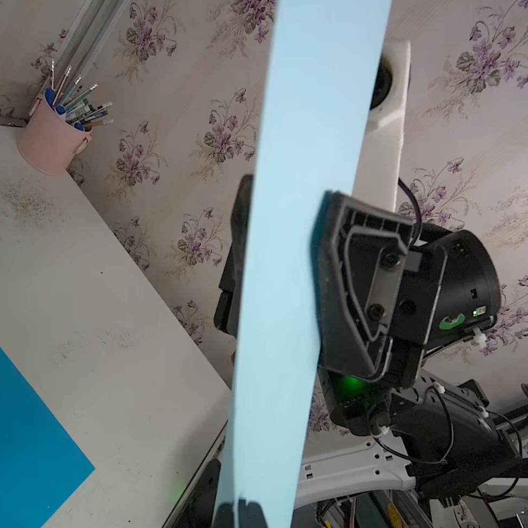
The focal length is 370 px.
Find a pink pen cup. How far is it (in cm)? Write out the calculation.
Location: (53, 143)
Edge pixels: (34, 168), (65, 121)
Size in pixels = sqrt((65 - 34)^2 + (168 - 121)^2) = 56 px
Physical size ≈ 11.1 cm
Distance from the camera = focal length * physical size / size in pixels = 370 * 11.1 / 56 = 73.3 cm
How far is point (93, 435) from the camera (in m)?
0.53
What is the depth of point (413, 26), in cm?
57.4
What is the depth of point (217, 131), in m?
0.72
